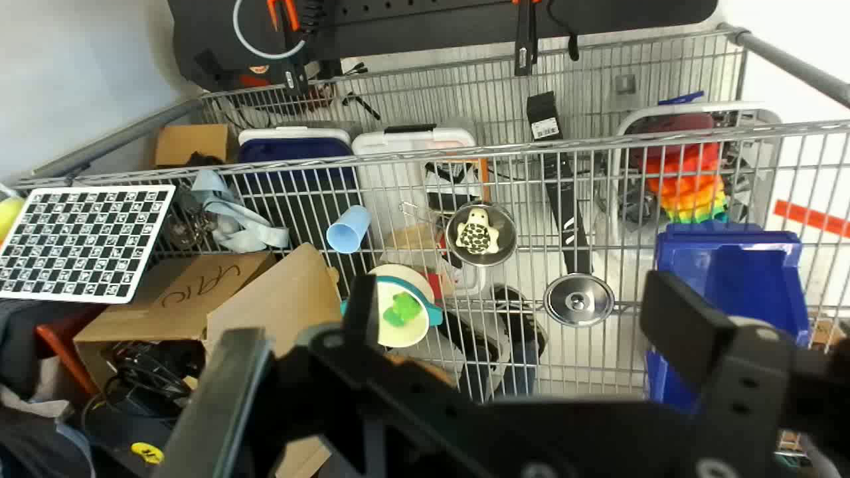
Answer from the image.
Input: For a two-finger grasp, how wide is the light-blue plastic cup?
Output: 0.046 m.
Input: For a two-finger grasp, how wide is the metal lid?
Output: 0.097 m.
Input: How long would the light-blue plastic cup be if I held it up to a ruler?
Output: 0.078 m.
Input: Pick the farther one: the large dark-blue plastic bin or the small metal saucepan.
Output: The small metal saucepan.
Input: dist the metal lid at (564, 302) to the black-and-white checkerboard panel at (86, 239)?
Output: 0.752 m.
